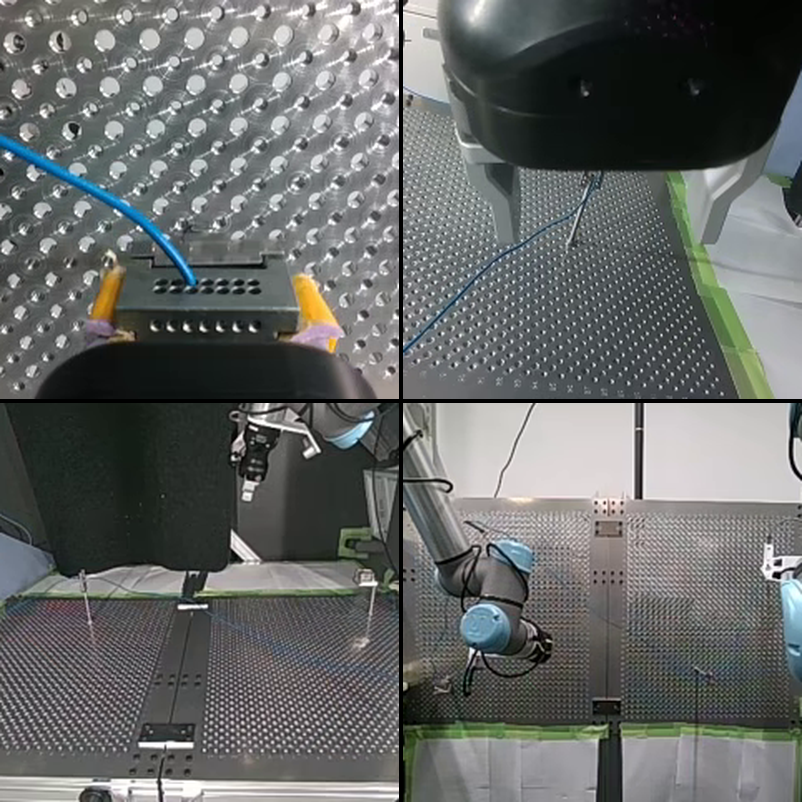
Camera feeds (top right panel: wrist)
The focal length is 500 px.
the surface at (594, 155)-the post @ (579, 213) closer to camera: surface at (594, 155)
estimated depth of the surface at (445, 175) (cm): 82.4
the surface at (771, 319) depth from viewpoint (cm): 76.7
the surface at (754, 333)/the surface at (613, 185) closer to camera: surface at (754, 333)
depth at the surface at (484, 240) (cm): 72.0
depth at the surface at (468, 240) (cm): 70.9
